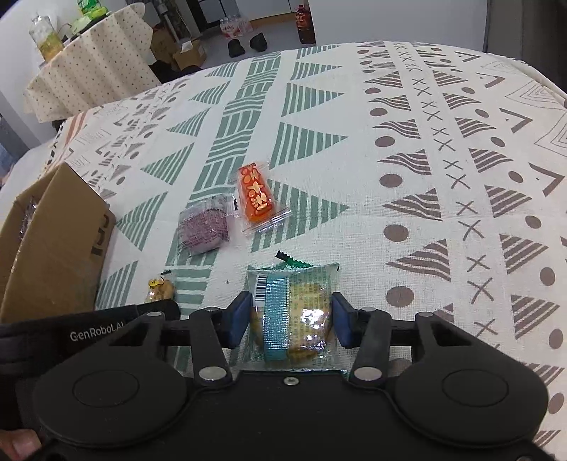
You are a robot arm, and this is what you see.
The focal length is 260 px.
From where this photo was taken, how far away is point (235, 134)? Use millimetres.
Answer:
Maybe 280 mm.
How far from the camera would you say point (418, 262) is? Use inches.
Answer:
6.3 in or so.
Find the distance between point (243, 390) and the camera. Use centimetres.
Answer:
It's 5.1 cm away.
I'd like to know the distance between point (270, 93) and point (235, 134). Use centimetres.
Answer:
I'd say 8.5 cm.
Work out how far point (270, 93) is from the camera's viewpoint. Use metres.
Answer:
It's about 0.311 m away.
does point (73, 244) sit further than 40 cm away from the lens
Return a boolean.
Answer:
False
